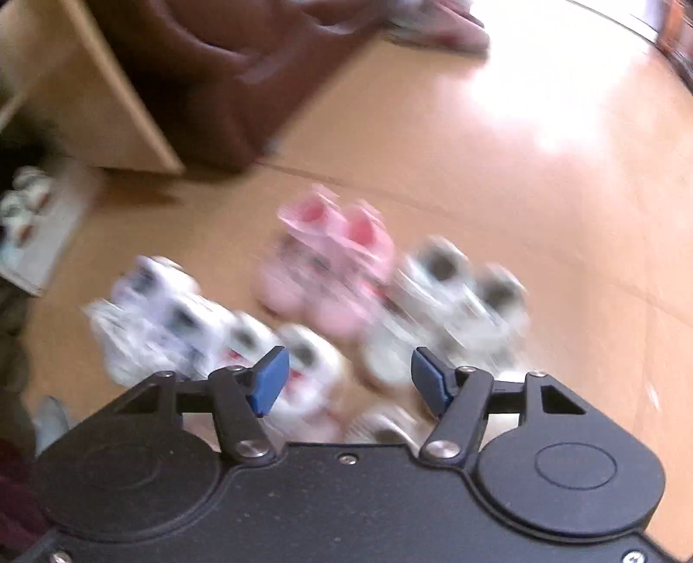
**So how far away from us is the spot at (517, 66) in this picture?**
The spot at (517, 66) is at a depth of 57.5 centimeters.

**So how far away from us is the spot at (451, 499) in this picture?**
The spot at (451, 499) is at a depth of 4.6 centimeters.

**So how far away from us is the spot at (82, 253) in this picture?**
The spot at (82, 253) is at a depth of 45.7 centimeters.

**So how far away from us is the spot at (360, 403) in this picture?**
The spot at (360, 403) is at a depth of 31.7 centimeters.

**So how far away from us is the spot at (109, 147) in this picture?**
The spot at (109, 147) is at a depth of 33.1 centimeters.

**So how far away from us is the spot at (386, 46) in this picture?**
The spot at (386, 46) is at a depth of 63.1 centimeters.

